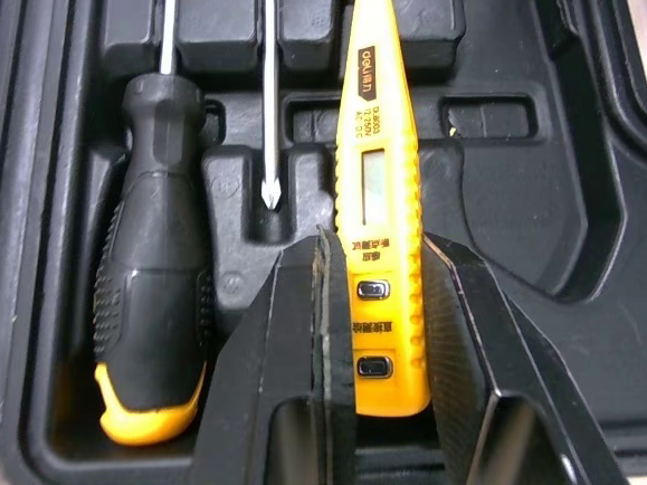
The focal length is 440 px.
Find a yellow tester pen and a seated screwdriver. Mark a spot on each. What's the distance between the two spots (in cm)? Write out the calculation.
Yellow tester pen: pixel (374, 171), depth ≈ 9.6 cm
Seated screwdriver: pixel (150, 285), depth ≈ 9.5 cm
Difference across the image ≈ 5.5 cm
Depth difference = 9.6 − 9.5 = 0.1 cm
Straight-line distance = √(difference across the image² + depth difference²) = √(5.5² + 0.1²) = 5.5 cm
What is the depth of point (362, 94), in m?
0.101
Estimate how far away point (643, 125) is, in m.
0.115
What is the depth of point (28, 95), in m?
0.108
